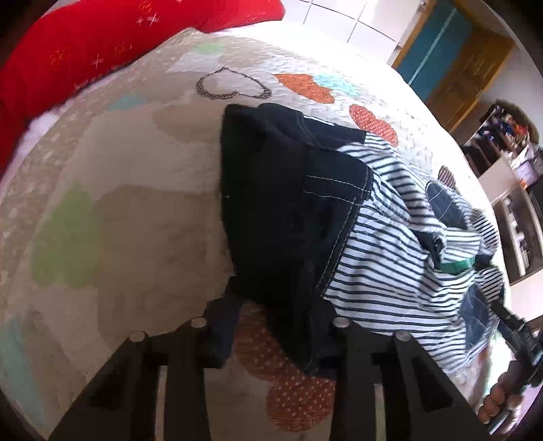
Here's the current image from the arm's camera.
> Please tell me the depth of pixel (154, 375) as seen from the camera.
5.8 centimeters
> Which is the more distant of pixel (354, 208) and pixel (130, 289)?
pixel (354, 208)
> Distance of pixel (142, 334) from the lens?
6.8 centimeters
